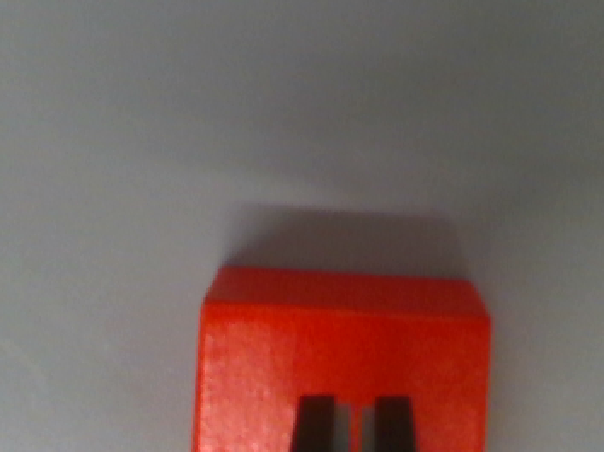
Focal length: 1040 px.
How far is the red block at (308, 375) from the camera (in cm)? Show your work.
True span ≈ 4.4 cm
Edge pixels: (197, 370), (487, 383)
Apparent span = √((487 - 197)² + (383 - 370)²) = 290 px
Distance = focal length × true span / apparent span = 1040 × 4.4 / 290 = 15.8 cm
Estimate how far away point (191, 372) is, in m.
0.179
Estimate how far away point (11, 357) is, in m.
0.178
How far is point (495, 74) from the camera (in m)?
0.175
